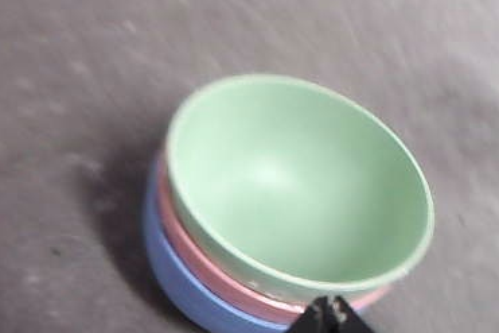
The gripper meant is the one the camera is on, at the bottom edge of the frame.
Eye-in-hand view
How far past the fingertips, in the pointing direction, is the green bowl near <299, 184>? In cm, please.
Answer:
roughly 27.5 centimetres
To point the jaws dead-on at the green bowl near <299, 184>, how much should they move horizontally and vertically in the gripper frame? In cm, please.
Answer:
2.0 centimetres to the left; 6.7 centimetres down
